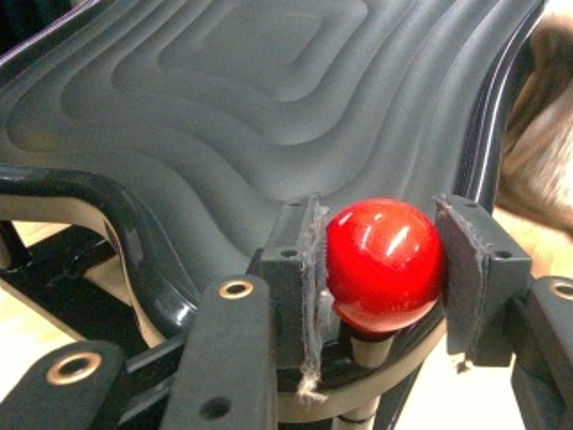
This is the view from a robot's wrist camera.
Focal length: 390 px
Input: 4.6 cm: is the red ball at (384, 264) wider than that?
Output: No
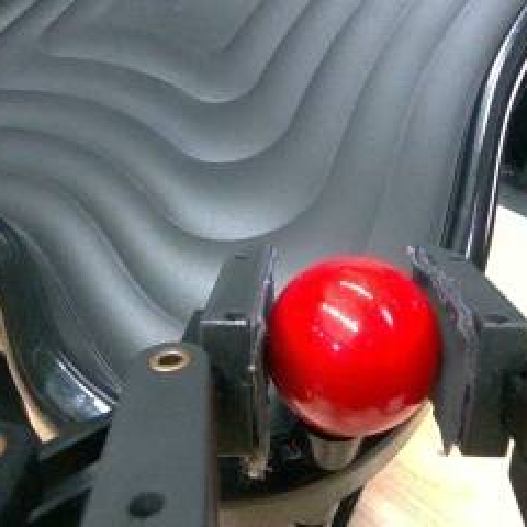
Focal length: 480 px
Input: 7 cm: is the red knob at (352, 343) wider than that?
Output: No
